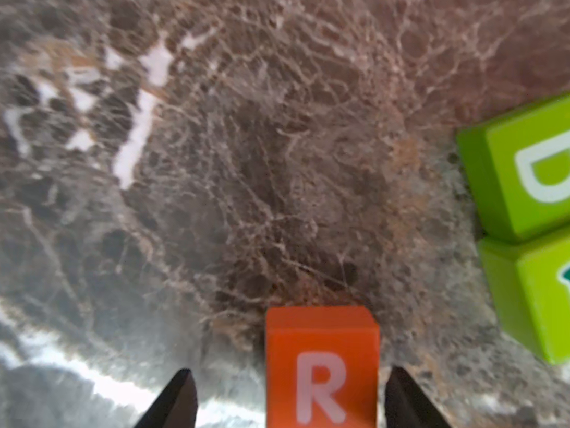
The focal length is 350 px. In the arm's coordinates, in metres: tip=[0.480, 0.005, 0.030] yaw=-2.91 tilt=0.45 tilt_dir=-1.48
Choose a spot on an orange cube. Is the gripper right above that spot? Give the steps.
Orange cube: at (323, 342)
Where the gripper would land: (288, 386)
Error right in the picture ~ 0.008 m
Error up in the picture ~ 0.013 m
Picture right, in the arm's axes = (cos(yaw), sin(yaw)) = (cos(-2.91), sin(-2.91)) = (-0.973, -0.230)
Picture up, in the arm's axes = (-sin(yaw), cos(yaw)) = (0.230, -0.973)
Move = error right * picture right + error up * picture up = 0.008 * (-0.973, -0.230) + 0.013 * (0.230, -0.973) = (-0.005, -0.014) m
New position = tip + move = (0.480, 0.005) + (-0.005, -0.014) = (0.475, -0.009) m
Length of the move = sqrt((-0.005)**2 + (-0.014)**2) = 0.015 m
Lined up (within 0.02 m)? 0.015 < 0.02, so yes
